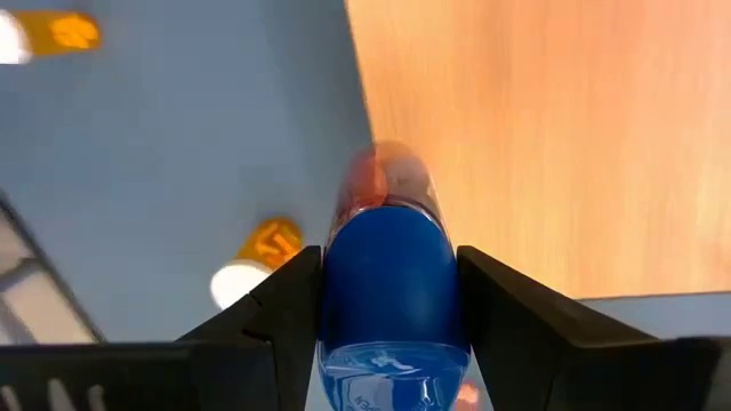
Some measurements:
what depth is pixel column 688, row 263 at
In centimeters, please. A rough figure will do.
16 cm, roughly.
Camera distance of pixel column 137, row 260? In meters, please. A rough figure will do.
Looks like 0.35 m.
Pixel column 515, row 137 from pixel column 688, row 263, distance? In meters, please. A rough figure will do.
0.10 m or so.
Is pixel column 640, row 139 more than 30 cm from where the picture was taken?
nope
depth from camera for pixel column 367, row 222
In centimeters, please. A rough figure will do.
10 cm.
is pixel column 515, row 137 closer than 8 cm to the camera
nope
